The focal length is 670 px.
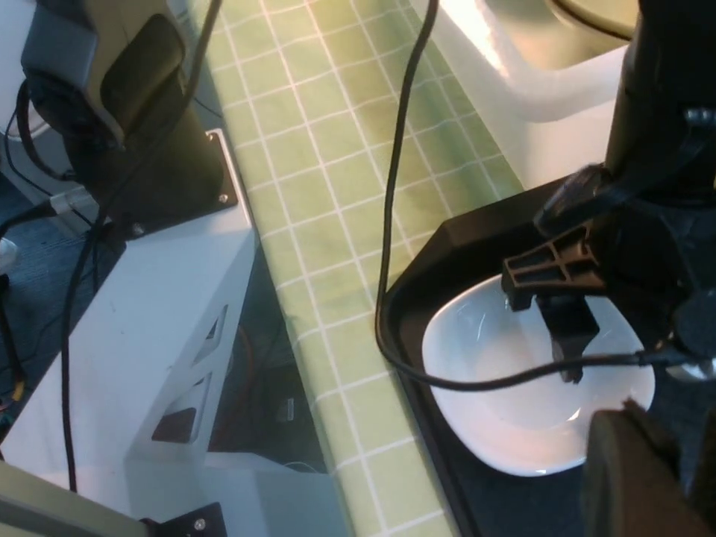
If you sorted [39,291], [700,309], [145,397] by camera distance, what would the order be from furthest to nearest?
[39,291] → [145,397] → [700,309]

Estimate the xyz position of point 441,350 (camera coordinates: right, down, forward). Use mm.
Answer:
(54, 53, 434)

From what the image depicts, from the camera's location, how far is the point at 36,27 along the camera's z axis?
0.416m

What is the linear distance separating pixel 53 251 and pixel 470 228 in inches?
56.62

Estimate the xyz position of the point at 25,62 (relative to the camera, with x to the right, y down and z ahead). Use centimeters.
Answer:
(-19.2, -12.0, 41.5)

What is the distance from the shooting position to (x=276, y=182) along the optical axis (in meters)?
0.551

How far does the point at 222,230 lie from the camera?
0.562m

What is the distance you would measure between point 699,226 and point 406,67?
35.3 cm

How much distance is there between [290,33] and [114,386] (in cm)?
34.7

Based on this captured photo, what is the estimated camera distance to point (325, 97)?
1.928 feet

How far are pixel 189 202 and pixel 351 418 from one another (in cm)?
23.2

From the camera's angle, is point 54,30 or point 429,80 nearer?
point 54,30

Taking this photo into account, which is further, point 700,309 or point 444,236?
point 444,236

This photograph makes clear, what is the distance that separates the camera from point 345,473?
1.382 feet

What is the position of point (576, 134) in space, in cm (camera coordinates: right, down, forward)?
(13.6, -8.3, 41.3)

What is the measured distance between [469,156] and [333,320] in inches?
6.61

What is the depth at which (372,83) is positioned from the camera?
1.917 feet

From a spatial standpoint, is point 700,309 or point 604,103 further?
point 604,103

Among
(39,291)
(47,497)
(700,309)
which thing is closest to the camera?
(700,309)

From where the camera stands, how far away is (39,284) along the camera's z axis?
1619mm

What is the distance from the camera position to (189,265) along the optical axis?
562 millimetres

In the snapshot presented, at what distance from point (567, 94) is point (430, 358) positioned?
0.181m

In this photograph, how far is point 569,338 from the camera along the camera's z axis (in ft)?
1.341
